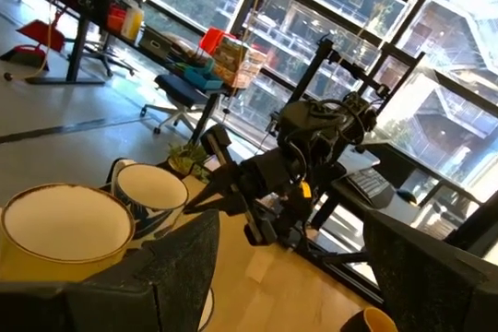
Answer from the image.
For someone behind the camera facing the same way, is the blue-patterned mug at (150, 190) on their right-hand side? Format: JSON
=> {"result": "no"}
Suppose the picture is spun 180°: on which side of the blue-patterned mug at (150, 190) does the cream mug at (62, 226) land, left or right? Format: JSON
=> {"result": "right"}
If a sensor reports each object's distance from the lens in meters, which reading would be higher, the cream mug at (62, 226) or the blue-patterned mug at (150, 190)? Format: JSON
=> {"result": "the blue-patterned mug"}
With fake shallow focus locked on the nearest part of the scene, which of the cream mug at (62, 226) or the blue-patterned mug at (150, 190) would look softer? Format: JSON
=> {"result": "the blue-patterned mug"}
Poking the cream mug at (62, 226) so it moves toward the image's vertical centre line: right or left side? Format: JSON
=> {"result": "left"}
